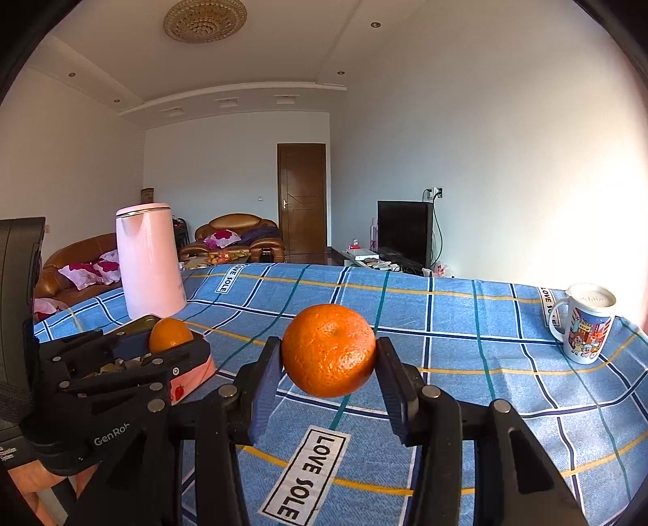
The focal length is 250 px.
Could you tell me whether the dimpled mandarin at column 329, row 342 would fit into a gap 5.8 cm wide? (yes/no) Answer: Yes.
What's the depth to the dimpled mandarin at column 329, row 342? Round it. Answer: 10 cm.
